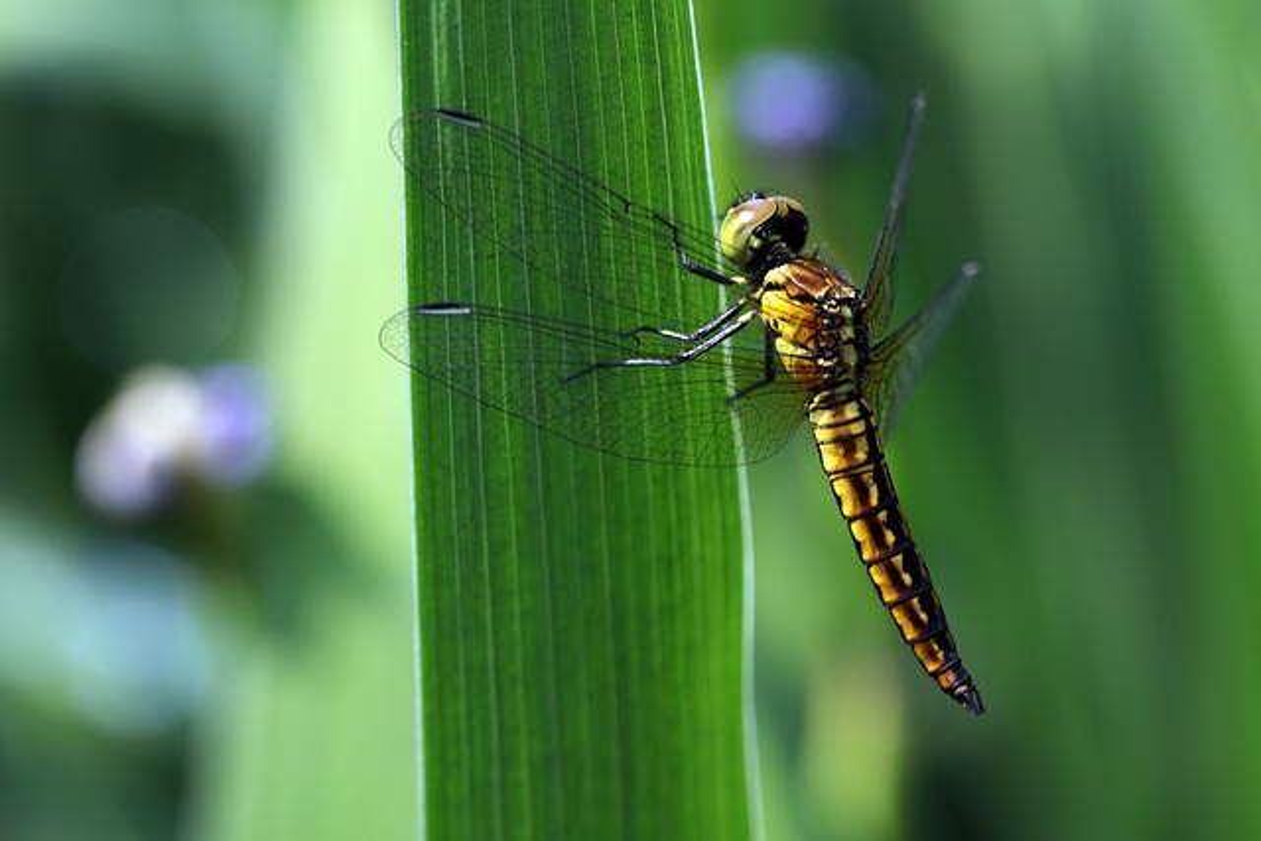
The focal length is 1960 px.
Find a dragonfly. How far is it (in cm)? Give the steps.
Location: (676, 343)
Edges: (393, 142), (984, 704)
Span in the image = √((984 − 393)² + (704 − 142)²) = 816 px
Real span ≈ 5.1 cm
Distance = focal length × real span / span in the image = 1960 × 5.1 / 816 = 12.2 cm
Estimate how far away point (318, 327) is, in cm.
16.2
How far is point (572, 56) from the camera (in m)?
0.11
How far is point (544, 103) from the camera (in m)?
0.11
